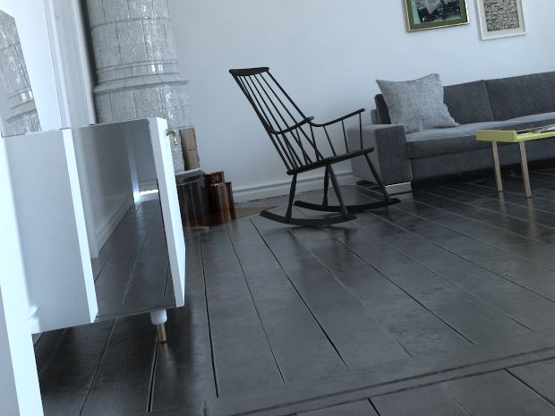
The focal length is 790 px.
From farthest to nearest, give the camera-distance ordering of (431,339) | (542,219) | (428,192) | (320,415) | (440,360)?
(428,192) → (542,219) → (431,339) → (440,360) → (320,415)

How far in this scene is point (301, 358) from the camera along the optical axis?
227 centimetres

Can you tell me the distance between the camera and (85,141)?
2513 millimetres

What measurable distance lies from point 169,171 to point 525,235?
1568 millimetres

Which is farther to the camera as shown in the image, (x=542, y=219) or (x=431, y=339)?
(x=542, y=219)

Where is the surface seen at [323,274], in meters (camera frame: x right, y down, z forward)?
(0.19, 0.27, 3.32)

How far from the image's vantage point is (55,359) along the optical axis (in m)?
2.69

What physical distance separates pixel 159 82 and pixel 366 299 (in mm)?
3414

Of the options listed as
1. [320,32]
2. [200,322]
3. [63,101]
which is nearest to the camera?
[200,322]

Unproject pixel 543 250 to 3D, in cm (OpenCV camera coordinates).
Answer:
(106, 17, 310)

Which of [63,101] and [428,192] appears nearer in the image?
[63,101]

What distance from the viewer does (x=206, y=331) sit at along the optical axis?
273cm

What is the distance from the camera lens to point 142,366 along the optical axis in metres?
2.45

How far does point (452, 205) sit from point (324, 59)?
2.36 m

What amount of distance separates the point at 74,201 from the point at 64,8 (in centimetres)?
310

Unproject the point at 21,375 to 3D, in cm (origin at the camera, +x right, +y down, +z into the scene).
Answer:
(-58, 38, 192)

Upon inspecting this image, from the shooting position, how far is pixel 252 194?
6562 mm

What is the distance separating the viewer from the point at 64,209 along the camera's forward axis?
8.29 feet

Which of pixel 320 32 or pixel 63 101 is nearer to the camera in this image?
pixel 63 101

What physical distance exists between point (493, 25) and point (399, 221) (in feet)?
10.2

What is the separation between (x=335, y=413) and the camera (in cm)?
183

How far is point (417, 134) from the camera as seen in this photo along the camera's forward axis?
18.6 ft

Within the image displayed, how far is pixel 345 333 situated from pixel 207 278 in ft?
4.20
